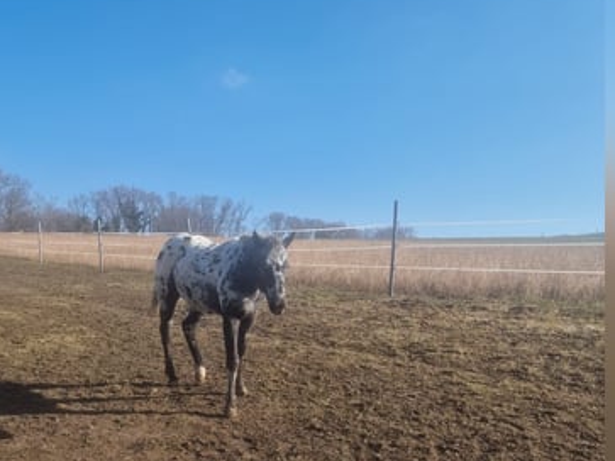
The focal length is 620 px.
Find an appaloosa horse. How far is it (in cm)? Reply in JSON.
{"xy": [219, 294], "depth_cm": 454.2}
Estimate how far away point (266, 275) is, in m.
4.30
